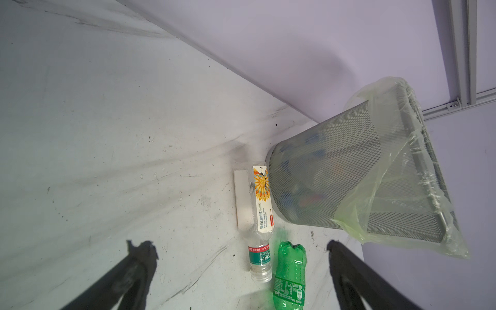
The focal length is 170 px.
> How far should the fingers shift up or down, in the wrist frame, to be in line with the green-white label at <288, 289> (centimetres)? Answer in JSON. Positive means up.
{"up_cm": -28.7}
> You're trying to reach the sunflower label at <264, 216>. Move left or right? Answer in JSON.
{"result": "right"}
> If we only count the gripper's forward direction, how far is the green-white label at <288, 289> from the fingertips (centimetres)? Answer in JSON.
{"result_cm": 12.6}
